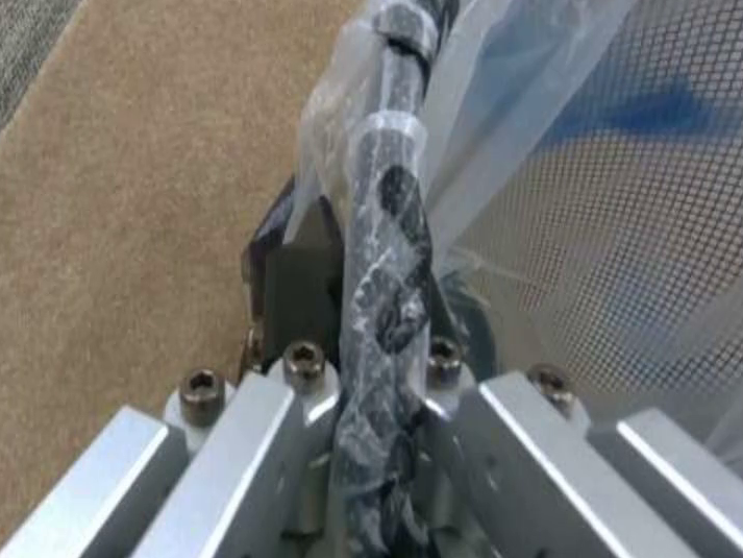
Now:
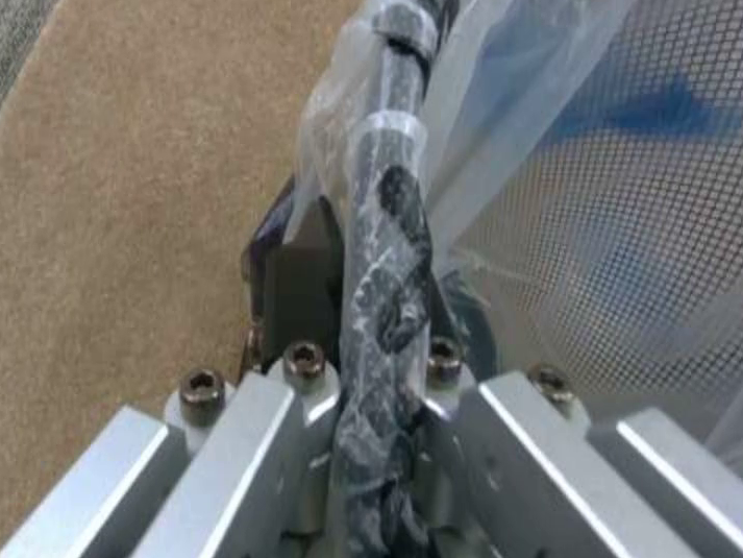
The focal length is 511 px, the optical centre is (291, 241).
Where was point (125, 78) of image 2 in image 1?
[146, 83]
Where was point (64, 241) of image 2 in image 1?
[78, 244]
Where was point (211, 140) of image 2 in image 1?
[229, 153]
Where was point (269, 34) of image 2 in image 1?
[292, 50]
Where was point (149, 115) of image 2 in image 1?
[169, 122]
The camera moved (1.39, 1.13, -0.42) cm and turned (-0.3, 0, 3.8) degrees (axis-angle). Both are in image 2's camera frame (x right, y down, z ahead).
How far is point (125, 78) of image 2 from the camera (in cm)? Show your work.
In image 1: (146, 83)
Lens distortion: small, but non-square pixels can throw off triangulation
Depth by eye: about 47.6 cm
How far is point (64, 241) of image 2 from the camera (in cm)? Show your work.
In image 1: (78, 244)
Lens distortion: small
Without the rotation = (78, 244) rotated by (0.3, 0, -3.8) degrees = (79, 255)
Disparity in x = 79 - 64 = 15 px
Pixels from centre = 79 - 291 = -212 px
Depth = (focal length * move right - pixels from centre * move ahead) / disparity = (511 * 1.39 - (-212) * (-0.42)) / 15 = (710.29 - 89.04) / 15 = 621.25 / 15 = 41.4 cm
